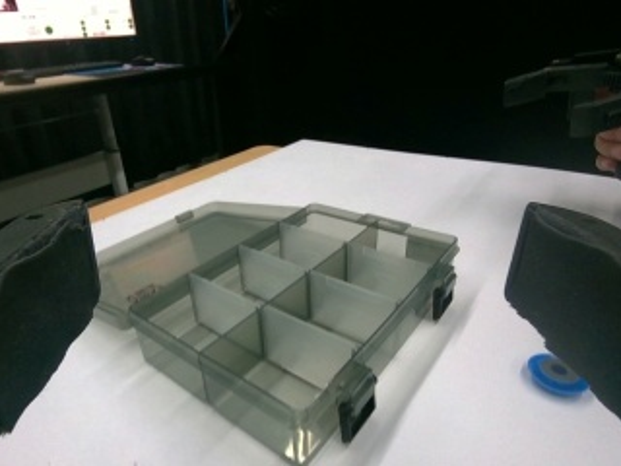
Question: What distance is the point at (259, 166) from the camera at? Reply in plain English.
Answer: That's 63.6cm.

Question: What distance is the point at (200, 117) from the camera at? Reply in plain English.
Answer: That's 289.8cm.

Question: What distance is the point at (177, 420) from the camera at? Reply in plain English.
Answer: That's 22.1cm.

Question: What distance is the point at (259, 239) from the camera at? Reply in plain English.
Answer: That's 33.5cm.

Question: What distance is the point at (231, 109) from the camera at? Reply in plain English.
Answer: That's 164.9cm.

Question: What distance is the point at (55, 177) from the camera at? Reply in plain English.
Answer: That's 173.3cm.

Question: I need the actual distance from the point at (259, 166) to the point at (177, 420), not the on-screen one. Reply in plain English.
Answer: They're about 46.3cm apart.

